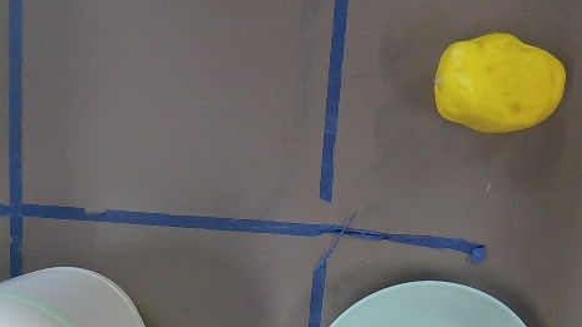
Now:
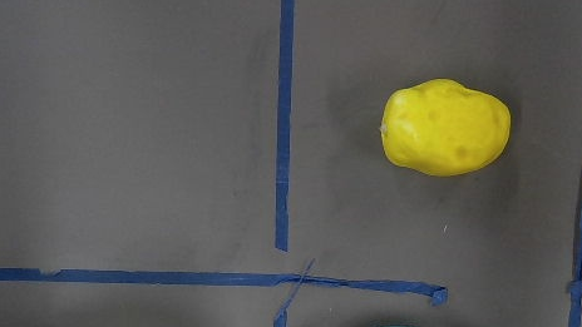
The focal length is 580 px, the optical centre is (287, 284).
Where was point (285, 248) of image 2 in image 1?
[329, 199]
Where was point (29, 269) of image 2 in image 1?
[74, 208]
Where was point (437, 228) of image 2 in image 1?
[481, 186]
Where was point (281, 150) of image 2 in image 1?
[331, 100]
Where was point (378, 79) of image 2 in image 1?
[432, 31]
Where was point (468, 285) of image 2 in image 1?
[507, 244]
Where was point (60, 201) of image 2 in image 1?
[108, 140]
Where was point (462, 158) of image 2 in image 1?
[515, 114]
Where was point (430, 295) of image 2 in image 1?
[470, 252]
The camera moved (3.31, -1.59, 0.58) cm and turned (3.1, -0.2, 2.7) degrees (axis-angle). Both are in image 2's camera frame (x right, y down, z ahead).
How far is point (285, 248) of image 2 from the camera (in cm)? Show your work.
Match in image 1: (329, 199)
Lens distortion: small
Without the rotation = (329, 199) rotated by (-3.1, 0.2, -2.7) degrees = (327, 229)
Shift in x = 327 - 285 = 42 px
Pixels from centre = 327 - 287 = 40 px
Depth = (focal length · move right - pixels from centre · move ahead) / shift = (580 · 3.31 - 40 · 0.58) / 42 = (1919.8 - 23.2) / 42 = 1896.6 / 42 = 45.2 cm
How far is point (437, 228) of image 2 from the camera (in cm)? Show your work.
Match in image 1: (481, 186)
Lens distortion: small
Without the rotation = (481, 186) rotated by (-3.1, 0.2, -2.7) degrees = (478, 209)
Shift in x = 478 - 437 = 41 px
Pixels from centre = 478 - 287 = 191 px
Depth = (focal length · move right - pixels from centre · move ahead) / shift = (580 · 3.31 - 191 · 0.58) / 41 = (1919.8 - 110.78) / 41 = 1809.02 / 41 = 44.1 cm
